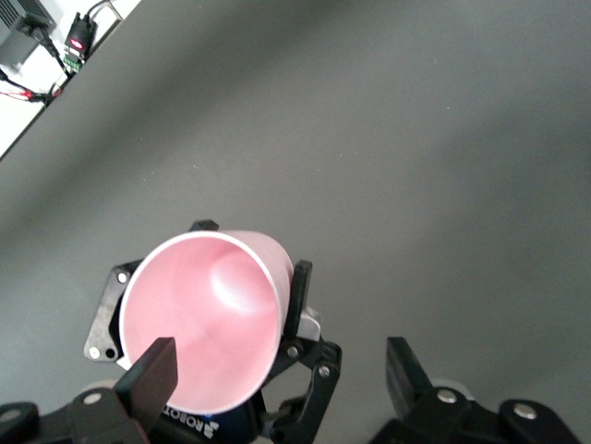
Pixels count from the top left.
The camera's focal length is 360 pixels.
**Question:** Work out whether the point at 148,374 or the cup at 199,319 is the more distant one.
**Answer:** My answer is the cup at 199,319.

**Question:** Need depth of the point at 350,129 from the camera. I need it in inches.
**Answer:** Somewhere near 21.0 inches.

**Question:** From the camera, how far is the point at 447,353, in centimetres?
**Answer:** It's 60.2 centimetres away.

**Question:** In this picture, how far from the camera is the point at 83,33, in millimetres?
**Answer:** It's 564 millimetres away.

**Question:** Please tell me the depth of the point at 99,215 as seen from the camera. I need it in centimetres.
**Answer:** 66.1 centimetres.

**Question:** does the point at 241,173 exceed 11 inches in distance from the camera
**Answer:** Yep

